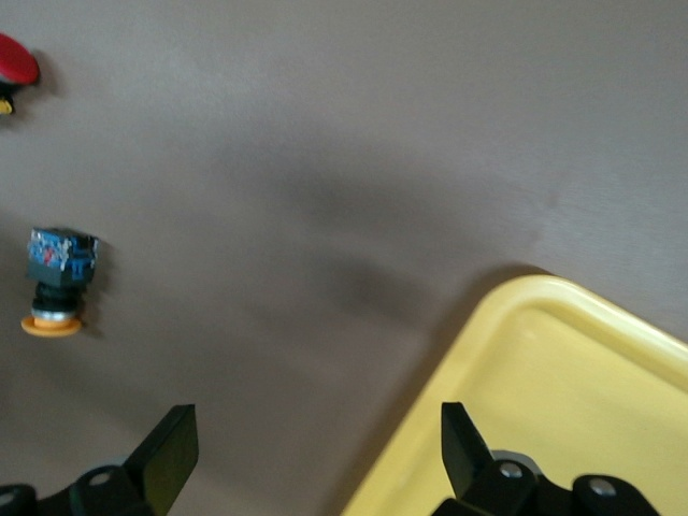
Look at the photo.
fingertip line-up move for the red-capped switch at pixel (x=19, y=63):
left by 23.2 centimeters / up by 18.8 centimeters
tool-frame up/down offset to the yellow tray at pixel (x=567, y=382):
down by 2.3 centimeters
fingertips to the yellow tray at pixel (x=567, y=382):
16.5 centimeters
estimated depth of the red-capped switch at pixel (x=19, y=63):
31.0 centimeters
